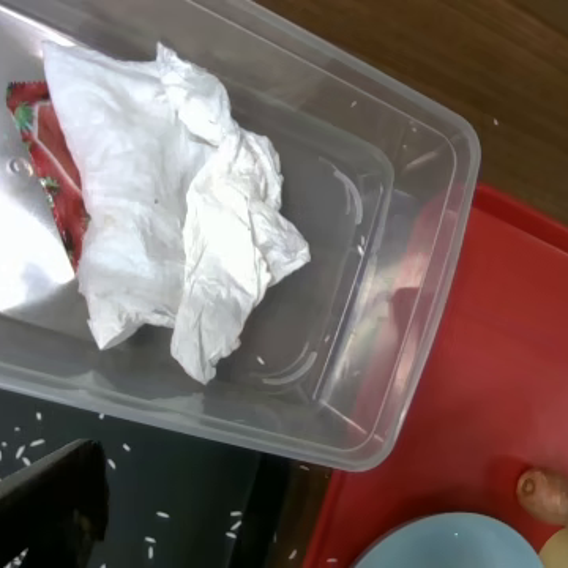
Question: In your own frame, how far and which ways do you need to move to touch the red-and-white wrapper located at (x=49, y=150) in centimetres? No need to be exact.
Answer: 16 cm to the left, 2 cm up and 20 cm forward in the gripper frame.

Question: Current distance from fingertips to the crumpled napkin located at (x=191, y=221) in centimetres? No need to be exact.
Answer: It's 22 cm.

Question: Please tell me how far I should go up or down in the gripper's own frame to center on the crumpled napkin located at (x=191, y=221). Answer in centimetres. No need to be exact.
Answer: For the arm to point straight at the crumpled napkin located at (x=191, y=221), its up/down shift in gripper coordinates is 2 cm down.

